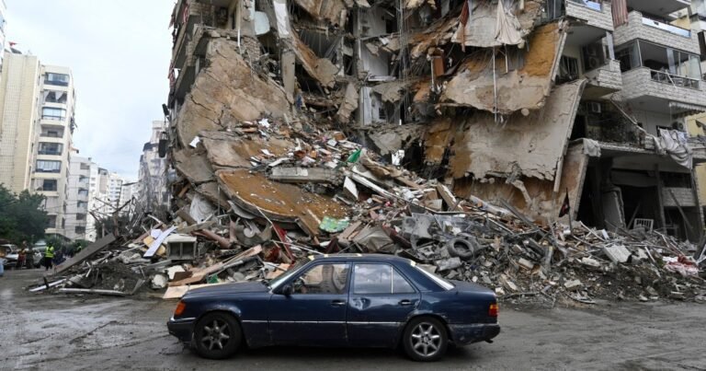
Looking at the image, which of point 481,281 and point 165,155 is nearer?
point 481,281

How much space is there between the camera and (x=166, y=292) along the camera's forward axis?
9617 millimetres

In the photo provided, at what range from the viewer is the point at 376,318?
15.5ft

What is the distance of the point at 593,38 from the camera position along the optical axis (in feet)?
60.7

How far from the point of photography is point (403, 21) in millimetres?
23250

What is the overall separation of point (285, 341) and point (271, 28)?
19233mm

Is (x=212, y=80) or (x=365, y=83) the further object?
(x=365, y=83)

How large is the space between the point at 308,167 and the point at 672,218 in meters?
21.3

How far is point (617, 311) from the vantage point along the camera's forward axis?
877cm

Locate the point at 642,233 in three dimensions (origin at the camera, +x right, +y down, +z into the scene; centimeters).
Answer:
(1060, 175, 1484)

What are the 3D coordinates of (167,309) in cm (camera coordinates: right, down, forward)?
(-383, 256, 836)

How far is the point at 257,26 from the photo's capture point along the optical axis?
20281 millimetres

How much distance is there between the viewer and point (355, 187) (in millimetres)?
14195

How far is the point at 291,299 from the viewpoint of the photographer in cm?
478

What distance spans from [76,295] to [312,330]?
8.36 meters

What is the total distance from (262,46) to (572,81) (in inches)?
574

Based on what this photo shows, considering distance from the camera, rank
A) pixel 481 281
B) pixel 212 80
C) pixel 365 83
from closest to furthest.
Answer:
pixel 481 281 < pixel 212 80 < pixel 365 83

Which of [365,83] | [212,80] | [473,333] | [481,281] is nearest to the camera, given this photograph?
[473,333]

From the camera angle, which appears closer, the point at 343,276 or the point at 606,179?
the point at 343,276

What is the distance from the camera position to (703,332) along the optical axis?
6816 mm

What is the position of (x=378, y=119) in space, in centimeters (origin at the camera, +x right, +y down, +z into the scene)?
(148, -387, 2367)

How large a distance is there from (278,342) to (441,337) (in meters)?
1.93

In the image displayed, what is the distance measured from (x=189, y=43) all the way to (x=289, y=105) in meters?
7.13
